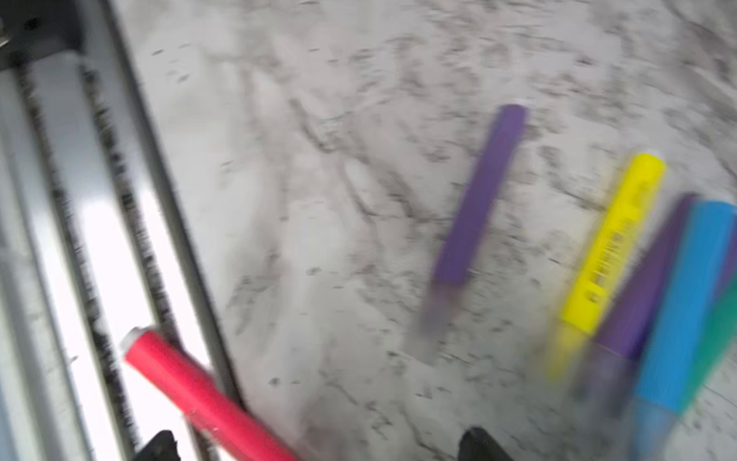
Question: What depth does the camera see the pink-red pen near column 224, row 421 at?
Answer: The camera is separated from the pink-red pen near column 224, row 421 by 15.7 cm.

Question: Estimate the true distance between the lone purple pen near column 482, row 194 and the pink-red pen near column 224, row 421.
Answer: The lone purple pen near column 482, row 194 and the pink-red pen near column 224, row 421 sit about 15.0 cm from each other.

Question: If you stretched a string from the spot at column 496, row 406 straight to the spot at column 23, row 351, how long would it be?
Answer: distance from the spot at column 496, row 406 to the spot at column 23, row 351 is roughly 21.5 cm

